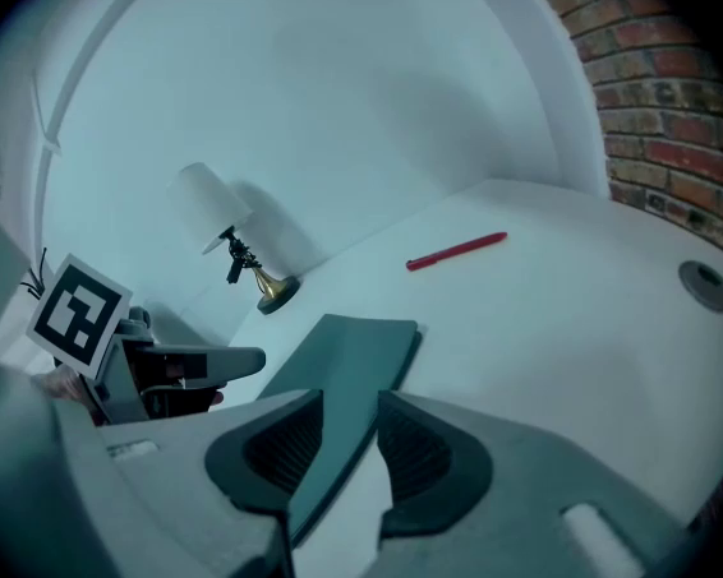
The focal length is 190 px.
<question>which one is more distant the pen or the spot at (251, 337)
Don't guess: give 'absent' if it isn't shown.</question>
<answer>spot at (251, 337)</answer>
